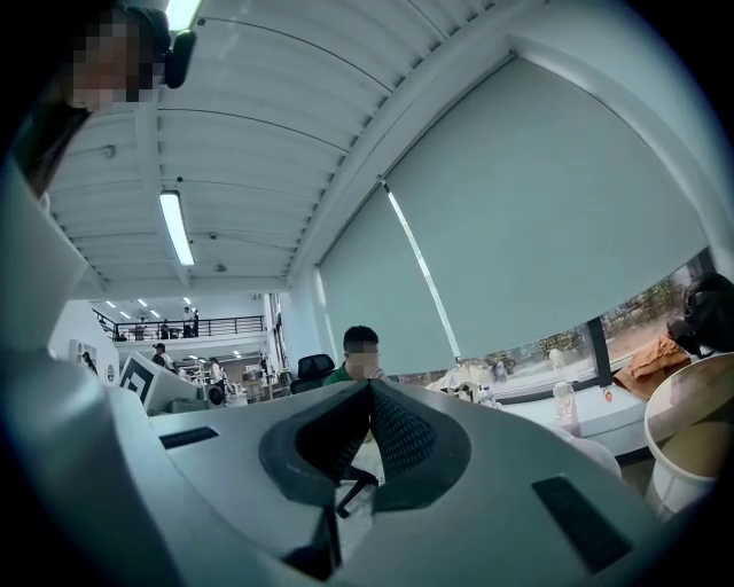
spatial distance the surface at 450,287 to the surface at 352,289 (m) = 1.17
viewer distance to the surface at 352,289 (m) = 2.02
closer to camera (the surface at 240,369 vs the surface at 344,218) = surface at 344,218
